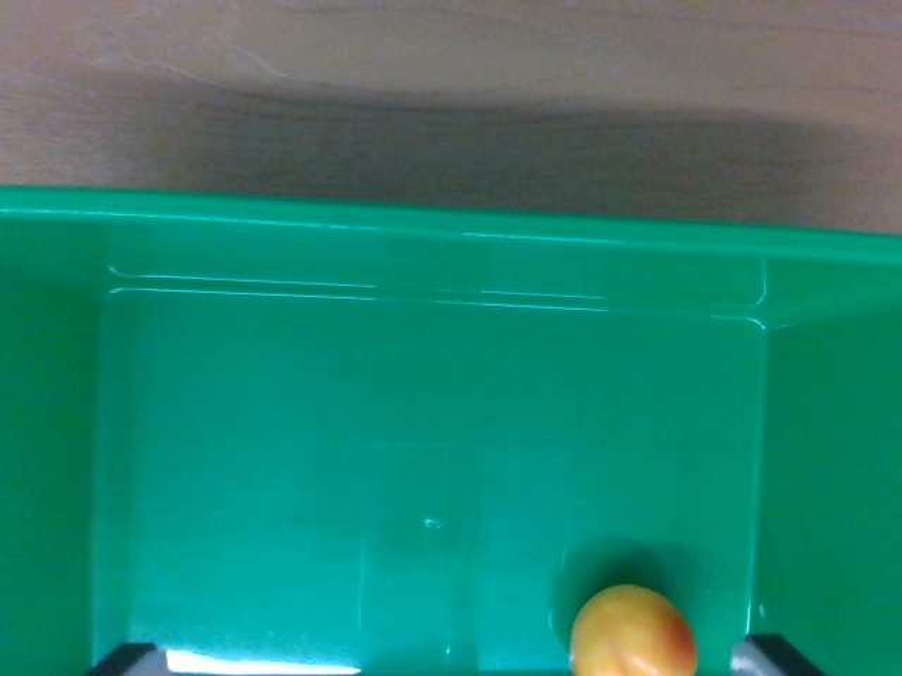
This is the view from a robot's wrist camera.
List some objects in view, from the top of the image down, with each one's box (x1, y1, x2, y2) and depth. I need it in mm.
- green plastic bin: [0, 189, 902, 676], 442 mm
- orange round fruit: [569, 584, 698, 676], 411 mm

